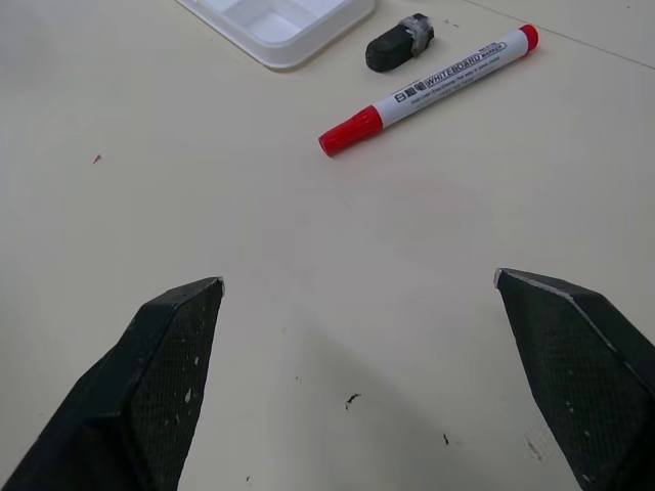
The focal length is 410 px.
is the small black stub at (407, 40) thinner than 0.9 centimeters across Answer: nope
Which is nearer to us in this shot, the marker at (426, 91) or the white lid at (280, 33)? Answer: the marker
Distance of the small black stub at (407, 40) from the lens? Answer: 222 millimeters
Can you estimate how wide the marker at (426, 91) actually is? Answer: 13 millimeters
